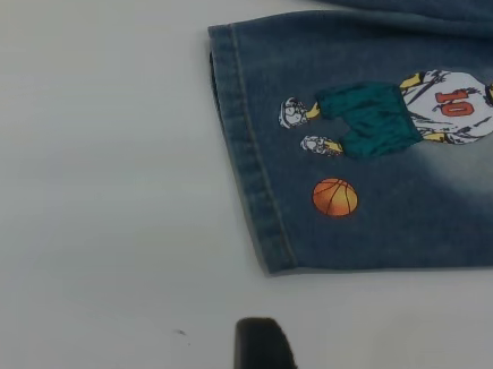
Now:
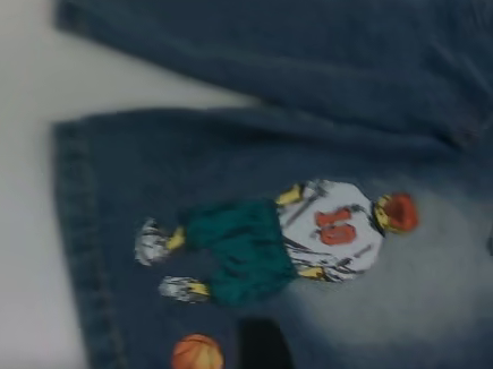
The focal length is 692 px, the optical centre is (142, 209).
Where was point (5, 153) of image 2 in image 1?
[191, 44]
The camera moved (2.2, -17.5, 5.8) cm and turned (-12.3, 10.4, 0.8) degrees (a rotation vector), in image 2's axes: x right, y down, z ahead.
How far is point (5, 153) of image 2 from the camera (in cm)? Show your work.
In image 1: (191, 44)
Lens distortion: small
With the camera's turn undone = (191, 44) rotated by (12.3, -10.4, -0.8) degrees = (60, -125)
Parallax in y = -125 − 153 = -278 px
Pixels from centre = -125 − 209 = -334 px
Depth = (focal length × move down − pixels from centre × move ahead) / parallax = (692 × (-17.5) − (-334) × 5.8) / (-278) = (-12110 − (-1937.2)) / (-278) = -10172.8 / (-278) = 36.6 cm
